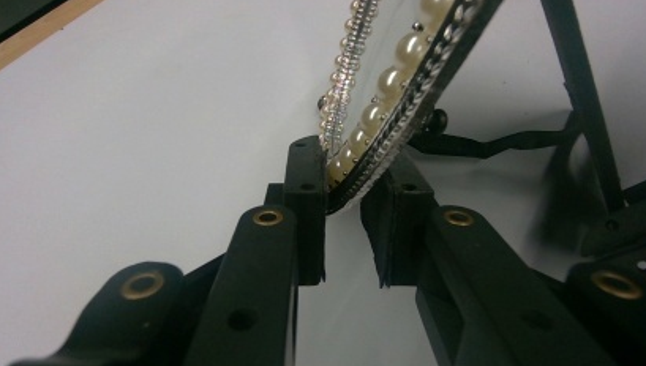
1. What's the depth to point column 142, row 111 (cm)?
approx. 21.3 cm
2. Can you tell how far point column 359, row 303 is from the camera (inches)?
approx. 5.1 in
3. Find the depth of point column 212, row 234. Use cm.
approx. 15.7 cm
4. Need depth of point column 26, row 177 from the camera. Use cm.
approx. 19.5 cm
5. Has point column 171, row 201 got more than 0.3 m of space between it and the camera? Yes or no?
no
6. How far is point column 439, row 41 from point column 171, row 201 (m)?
approx. 0.150 m
